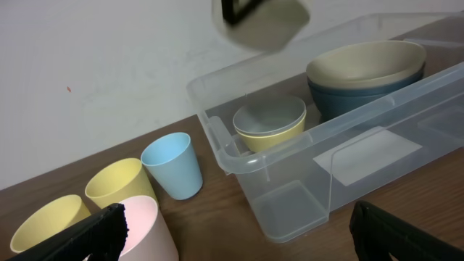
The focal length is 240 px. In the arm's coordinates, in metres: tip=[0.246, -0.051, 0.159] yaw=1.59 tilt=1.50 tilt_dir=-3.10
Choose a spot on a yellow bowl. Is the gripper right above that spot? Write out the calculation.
Yellow bowl: pixel (258, 143)
Where the gripper would land: below the image
Error right in the image ≈ 0.005 m
Error up in the image ≈ 0.234 m
Image right, in the arm's axes = (cos(yaw), sin(yaw)) = (cos(1.59), sin(1.59)) = (-0.019, 1.000)
Image up, in the arm's axes = (-sin(yaw), cos(yaw)) = (-1.000, -0.019)
Move = error right × image right + error up × image up = 0.005 × (-0.019, 1.000) + 0.234 × (-1.000, -0.019) = (-0.234, 0.001) m
Target = tip + move = (0.246, -0.051) + (-0.234, 0.001) = (0.012, -0.050) m
Length of the move = √((-0.234)² + 0.001²) = 0.234 m
Lined up (within 0.02 m)? 0.234 ≥ 0.02, so no
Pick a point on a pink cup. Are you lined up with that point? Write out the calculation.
Pink cup: pixel (150, 246)
Where the gripper would land: below the image
Error right in the image ≈ -0.108 m
Error up in the image ≈ 0.070 m
Image right, in the arm's axes = (cos(yaw), sin(yaw)) = (cos(1.59), sin(1.59)) = (-0.019, 1.000)
Image up, in the arm's axes = (-sin(yaw), cos(yaw)) = (-1.000, -0.019)
Move = error right × image right + error up × image up = -0.108 × (-0.019, 1.000) + 0.070 × (-1.000, -0.019) = (-0.068, -0.109) m
Target = tip + move = (0.246, -0.051) + (-0.068, -0.109) = (0.178, -0.160) m
Length of the move = √((-0.068)² + (-0.109)²) = 0.128 m
Lined up (within 0.02 m)? 0.128 ≥ 0.02, so no
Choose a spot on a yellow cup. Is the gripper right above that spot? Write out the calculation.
Yellow cup: pixel (123, 175)
Where the gripper would land: below the image
Error right in the image ≈ -0.197 m
Error up in the image ≈ 0.202 m
Image right, in the arm's axes = (cos(yaw), sin(yaw)) = (cos(1.59), sin(1.59)) = (-0.019, 1.000)
Image up, in the arm's axes = (-sin(yaw), cos(yaw)) = (-1.000, -0.019)
Move = error right × image right + error up × image up = -0.197 × (-0.019, 1.000) + 0.202 × (-1.000, -0.019) = (-0.198, -0.201) m
Target = tip + move = (0.246, -0.051) + (-0.198, -0.201) = (0.048, -0.252) m
Length of the move = √((-0.198)² + (-0.201)²) = 0.282 m
Lined up (within 0.02 m)? 0.282 ≥ 0.02, so no
